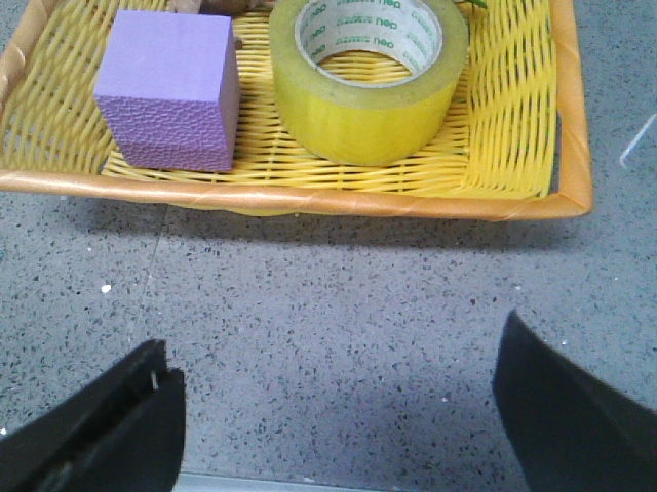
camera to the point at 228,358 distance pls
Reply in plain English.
Its depth is about 25.6 centimeters.
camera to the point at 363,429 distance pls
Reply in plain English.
Its depth is about 24.0 centimeters.
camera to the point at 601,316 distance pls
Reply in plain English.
Its depth is about 26.7 centimeters.
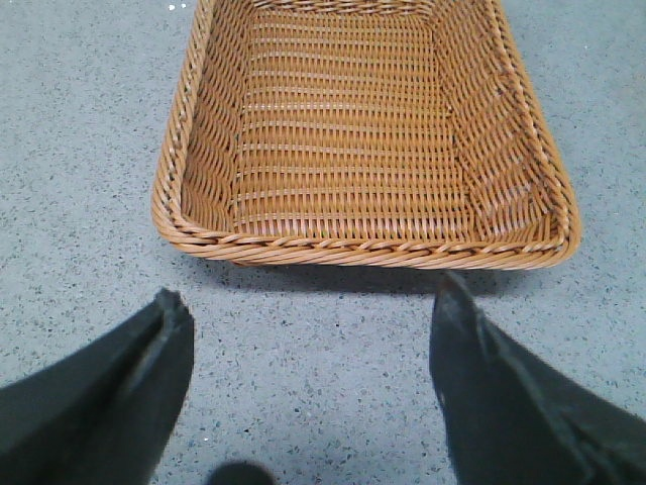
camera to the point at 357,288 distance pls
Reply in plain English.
Its depth is about 31.9 centimeters.
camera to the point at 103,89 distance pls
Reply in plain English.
Its depth is about 41.1 centimeters.
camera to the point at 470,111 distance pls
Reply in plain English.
Its depth is about 38.3 centimeters.
